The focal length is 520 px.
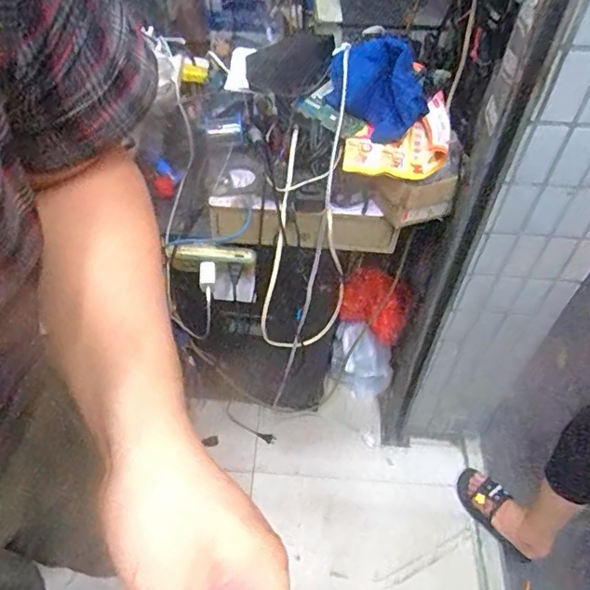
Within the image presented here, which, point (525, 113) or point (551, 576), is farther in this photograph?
point (551, 576)

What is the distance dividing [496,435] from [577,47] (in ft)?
3.47

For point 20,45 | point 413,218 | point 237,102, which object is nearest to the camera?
point 20,45

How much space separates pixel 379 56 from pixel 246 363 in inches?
26.77

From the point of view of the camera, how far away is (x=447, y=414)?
1325 millimetres

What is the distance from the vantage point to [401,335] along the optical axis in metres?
1.27

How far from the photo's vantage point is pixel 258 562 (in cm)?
24.5

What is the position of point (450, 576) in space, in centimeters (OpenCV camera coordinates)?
(37.9, 68.5, 126.7)

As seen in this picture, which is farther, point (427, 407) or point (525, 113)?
point (427, 407)

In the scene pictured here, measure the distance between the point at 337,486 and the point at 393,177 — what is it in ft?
2.93

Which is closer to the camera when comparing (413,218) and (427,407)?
(413,218)

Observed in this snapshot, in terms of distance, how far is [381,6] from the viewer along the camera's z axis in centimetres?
113.1

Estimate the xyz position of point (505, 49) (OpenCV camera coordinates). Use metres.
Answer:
(0.278, -0.323, 0.687)

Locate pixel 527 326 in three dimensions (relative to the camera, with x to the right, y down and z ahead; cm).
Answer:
(47.6, 6.4, 106.6)

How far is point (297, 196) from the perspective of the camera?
33.87 inches

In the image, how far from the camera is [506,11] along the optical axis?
0.66m

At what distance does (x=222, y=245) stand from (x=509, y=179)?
1.645ft

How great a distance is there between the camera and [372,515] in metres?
1.31

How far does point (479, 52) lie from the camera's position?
0.75 meters

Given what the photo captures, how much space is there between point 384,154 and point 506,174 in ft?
0.63

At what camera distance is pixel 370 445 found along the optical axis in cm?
144.1

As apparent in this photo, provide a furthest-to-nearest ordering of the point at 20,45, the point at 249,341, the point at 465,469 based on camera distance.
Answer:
1. the point at 465,469
2. the point at 249,341
3. the point at 20,45

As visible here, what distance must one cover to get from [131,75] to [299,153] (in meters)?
0.61
